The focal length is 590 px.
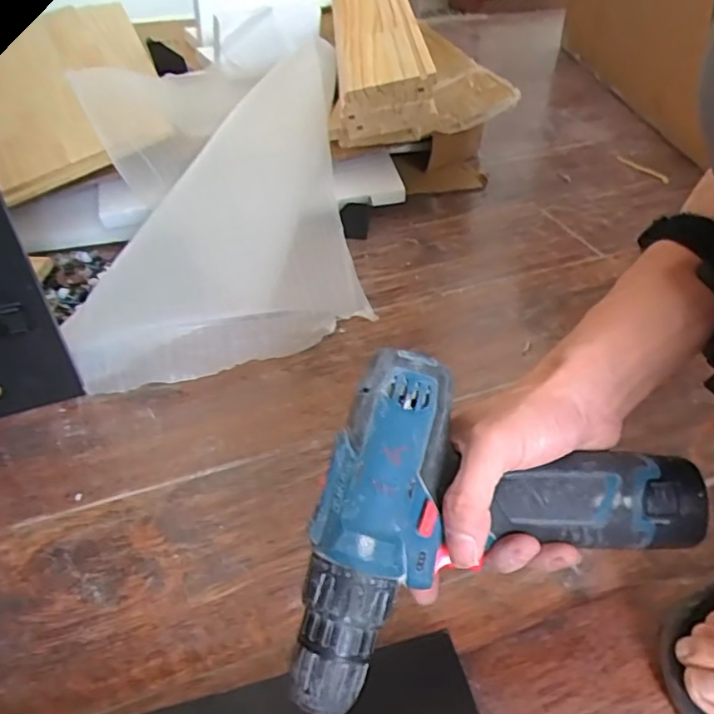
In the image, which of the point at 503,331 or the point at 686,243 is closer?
the point at 686,243

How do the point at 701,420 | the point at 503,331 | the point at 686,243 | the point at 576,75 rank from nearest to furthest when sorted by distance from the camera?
the point at 686,243 < the point at 701,420 < the point at 503,331 < the point at 576,75

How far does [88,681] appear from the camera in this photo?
0.38 m

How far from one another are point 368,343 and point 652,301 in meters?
0.36

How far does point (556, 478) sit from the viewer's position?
30.2 centimetres

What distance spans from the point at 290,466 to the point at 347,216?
1.290ft

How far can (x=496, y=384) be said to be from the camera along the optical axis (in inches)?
23.34

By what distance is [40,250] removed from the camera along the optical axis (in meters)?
0.74

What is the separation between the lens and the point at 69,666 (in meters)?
0.39

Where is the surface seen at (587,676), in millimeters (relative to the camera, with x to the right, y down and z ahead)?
(151, 210, 386)

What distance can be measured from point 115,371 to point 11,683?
282 millimetres

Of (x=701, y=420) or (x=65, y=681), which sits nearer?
(x=65, y=681)

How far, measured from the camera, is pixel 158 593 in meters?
0.43

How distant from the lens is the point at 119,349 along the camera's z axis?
589 mm

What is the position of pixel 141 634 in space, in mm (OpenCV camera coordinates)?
(-148, 191, 405)

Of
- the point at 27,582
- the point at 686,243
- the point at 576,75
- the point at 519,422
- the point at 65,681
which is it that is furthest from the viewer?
the point at 576,75

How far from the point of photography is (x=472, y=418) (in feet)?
1.05

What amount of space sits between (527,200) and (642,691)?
690 millimetres

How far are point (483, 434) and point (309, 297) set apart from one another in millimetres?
388

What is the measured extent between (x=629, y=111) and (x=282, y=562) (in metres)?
1.09

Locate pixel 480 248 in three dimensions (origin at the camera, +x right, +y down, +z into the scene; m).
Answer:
(0.165, -0.145, 0.786)

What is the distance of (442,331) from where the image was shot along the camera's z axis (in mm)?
658

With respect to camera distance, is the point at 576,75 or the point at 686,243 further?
the point at 576,75
